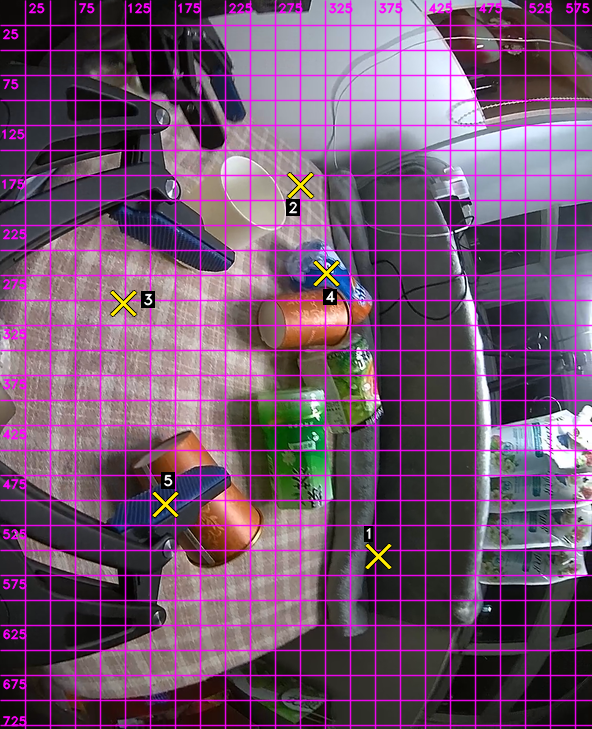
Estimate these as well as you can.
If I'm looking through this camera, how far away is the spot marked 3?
7.4 in
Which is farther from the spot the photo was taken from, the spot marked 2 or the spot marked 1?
the spot marked 2
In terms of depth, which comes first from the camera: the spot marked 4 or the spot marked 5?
the spot marked 5
